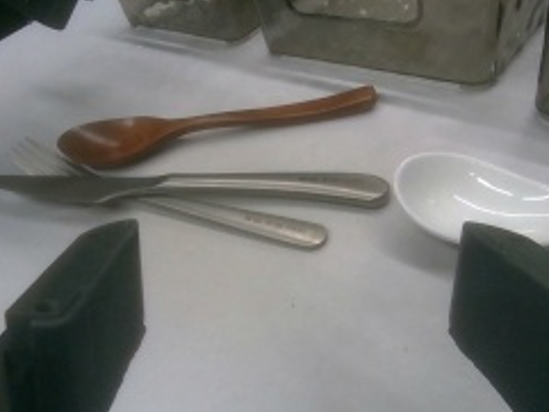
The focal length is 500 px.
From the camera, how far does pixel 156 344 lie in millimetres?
190

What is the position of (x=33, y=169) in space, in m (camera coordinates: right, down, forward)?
(-0.152, -0.023, 0.306)

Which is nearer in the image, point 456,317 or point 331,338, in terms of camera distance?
point 456,317

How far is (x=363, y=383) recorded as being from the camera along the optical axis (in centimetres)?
16.0

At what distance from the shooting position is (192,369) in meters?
0.178

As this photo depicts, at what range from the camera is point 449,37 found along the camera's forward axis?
0.241m

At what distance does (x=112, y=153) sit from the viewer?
27.1cm

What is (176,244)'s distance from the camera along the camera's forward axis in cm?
22.6

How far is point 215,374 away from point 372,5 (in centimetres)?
19.5

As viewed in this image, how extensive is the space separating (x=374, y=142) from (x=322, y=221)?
5.5 centimetres

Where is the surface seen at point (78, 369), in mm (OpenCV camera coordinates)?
(-27, 23, 68)

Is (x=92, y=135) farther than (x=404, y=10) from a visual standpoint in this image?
Yes

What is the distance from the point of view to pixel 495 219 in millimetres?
184

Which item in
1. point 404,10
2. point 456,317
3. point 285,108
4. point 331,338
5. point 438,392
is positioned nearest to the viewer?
point 456,317

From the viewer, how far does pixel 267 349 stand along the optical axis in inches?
6.96

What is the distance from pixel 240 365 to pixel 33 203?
17.5 centimetres

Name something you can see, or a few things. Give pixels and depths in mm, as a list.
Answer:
- wooden spoon [121,139]: 274 mm
- fork [226,219]: 226 mm
- white spoon [509,201]: 188 mm
- knife [190,185]: 241 mm

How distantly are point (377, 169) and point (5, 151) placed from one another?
0.254 meters
